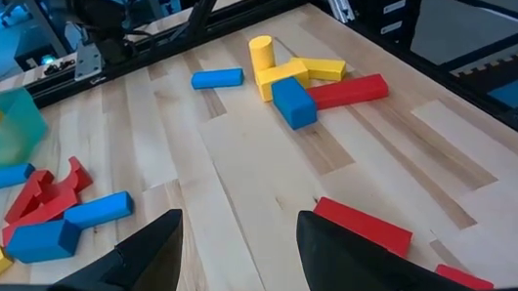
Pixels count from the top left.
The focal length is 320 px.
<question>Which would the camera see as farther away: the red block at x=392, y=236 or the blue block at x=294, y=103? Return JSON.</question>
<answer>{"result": "blue block"}</answer>
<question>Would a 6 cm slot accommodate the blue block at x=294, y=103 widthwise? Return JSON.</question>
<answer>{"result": true}</answer>
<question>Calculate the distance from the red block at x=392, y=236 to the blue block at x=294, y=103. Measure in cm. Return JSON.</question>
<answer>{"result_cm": 17.5}</answer>
